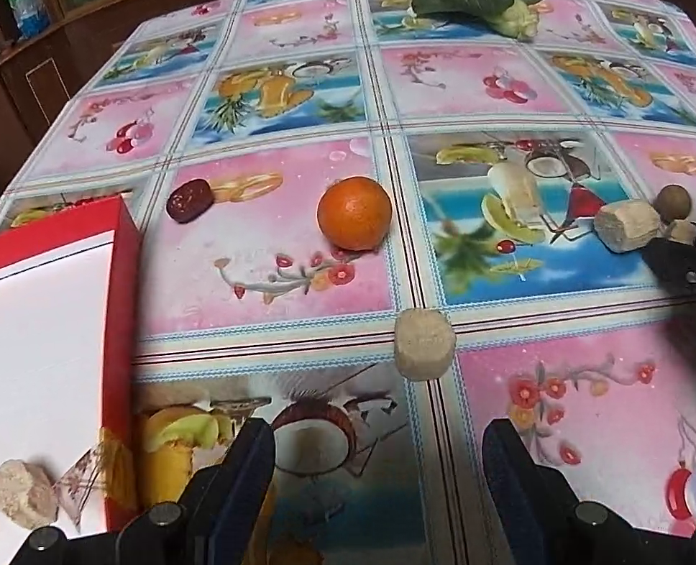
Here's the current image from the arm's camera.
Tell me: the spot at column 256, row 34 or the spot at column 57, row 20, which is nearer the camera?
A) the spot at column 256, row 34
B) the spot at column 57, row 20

A

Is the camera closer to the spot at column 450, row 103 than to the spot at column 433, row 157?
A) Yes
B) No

B

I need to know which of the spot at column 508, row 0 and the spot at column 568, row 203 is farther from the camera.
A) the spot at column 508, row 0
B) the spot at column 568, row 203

A

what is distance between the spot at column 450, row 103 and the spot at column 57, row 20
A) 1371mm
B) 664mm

A

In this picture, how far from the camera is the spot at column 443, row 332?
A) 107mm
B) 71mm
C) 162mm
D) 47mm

C

